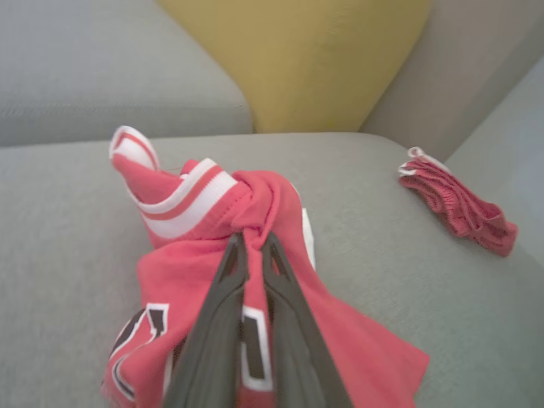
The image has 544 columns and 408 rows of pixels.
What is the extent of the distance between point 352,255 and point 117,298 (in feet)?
0.71

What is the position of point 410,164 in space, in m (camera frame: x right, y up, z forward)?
(0.213, 0.061, 0.441)

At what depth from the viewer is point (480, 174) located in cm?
85.3

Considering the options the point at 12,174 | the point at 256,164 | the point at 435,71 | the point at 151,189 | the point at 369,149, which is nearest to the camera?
the point at 151,189

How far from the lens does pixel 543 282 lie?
0.44 m

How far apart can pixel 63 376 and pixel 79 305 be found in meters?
0.04

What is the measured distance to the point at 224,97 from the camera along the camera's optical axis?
54.9cm

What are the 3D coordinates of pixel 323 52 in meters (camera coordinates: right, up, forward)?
(0.096, 0.280, 0.528)

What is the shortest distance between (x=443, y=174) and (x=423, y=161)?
39mm

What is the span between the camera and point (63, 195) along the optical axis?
0.21 m

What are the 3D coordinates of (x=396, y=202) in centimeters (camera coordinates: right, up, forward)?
(17.8, 0.2, 41.0)

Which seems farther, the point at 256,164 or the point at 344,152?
the point at 344,152

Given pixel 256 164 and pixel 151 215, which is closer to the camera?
pixel 151 215

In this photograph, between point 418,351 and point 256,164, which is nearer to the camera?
point 418,351

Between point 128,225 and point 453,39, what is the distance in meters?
0.75

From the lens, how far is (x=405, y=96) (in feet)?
2.33

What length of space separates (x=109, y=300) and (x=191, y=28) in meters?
0.84

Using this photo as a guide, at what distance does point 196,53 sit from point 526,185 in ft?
3.05

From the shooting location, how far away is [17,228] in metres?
0.18

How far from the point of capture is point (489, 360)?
273mm

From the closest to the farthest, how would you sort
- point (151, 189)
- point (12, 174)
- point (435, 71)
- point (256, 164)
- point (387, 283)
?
point (151, 189), point (12, 174), point (387, 283), point (256, 164), point (435, 71)

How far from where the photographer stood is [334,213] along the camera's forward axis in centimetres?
32.6

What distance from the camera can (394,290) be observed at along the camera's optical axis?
275mm
